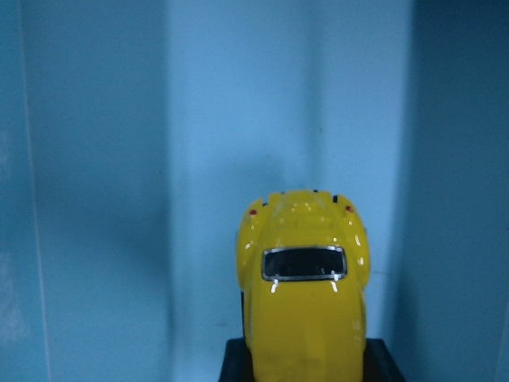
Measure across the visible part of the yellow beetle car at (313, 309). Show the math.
True size ~ 3.8 cm
Opposite edges: (243, 311), (364, 309)
Size in pixels = sqrt((364 - 243)**2 + (311 - 309)**2) = 121 px
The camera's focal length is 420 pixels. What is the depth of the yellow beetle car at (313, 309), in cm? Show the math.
Depth = focal length * true size / size in pixels = 420 * 3.8 / 121 = 13.2 cm
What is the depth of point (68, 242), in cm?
18.7
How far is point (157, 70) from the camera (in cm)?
17.2
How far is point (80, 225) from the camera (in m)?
0.186
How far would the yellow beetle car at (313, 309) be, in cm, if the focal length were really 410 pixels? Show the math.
Depth = focal length * true size / size in pixels = 410 * 3.8 / 121 = 12.9 cm
